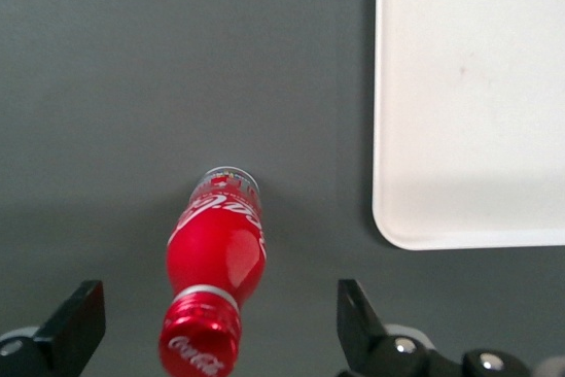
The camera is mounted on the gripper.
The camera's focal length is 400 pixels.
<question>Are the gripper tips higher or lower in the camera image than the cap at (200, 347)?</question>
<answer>The gripper tips are higher in the camera image.</answer>
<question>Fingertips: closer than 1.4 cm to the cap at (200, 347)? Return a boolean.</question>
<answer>false</answer>
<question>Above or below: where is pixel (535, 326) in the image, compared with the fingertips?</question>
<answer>In the image, pixel (535, 326) is below the fingertips.</answer>
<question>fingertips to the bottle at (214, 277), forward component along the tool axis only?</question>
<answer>7 mm in the pointing direction.</answer>
